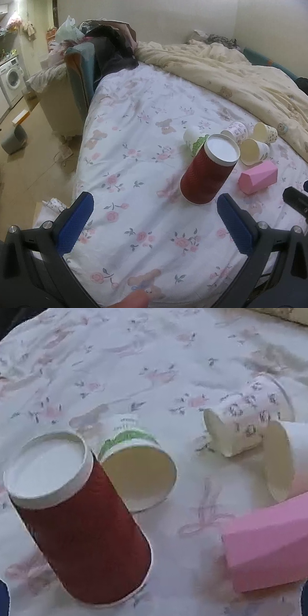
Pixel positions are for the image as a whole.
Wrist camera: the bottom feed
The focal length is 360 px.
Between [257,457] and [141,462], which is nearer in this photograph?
[141,462]

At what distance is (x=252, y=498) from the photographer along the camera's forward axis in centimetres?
31.4

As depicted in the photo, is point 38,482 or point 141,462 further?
point 141,462

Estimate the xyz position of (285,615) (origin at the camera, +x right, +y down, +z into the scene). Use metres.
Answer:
(0.095, 0.109, 0.228)

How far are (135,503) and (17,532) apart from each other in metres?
0.13

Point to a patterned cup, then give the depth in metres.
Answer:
[248,416], 0.321 metres

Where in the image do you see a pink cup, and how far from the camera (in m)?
[291,535], 0.223 m

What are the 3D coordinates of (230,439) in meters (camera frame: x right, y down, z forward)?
(0.070, -0.021, 0.324)

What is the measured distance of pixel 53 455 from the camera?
0.22 m

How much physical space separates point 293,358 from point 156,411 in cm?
19.8

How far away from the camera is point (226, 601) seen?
0.823ft

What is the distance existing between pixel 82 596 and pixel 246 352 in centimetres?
39.4

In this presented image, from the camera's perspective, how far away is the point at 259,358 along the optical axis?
47.1 centimetres

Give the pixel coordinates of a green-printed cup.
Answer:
[137,463]

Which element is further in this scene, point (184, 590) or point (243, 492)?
point (243, 492)

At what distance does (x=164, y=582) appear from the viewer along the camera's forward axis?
27.7 cm

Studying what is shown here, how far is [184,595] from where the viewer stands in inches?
10.41

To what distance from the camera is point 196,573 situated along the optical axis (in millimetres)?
275

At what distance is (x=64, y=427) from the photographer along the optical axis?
0.46m

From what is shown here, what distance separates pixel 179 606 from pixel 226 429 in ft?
0.53
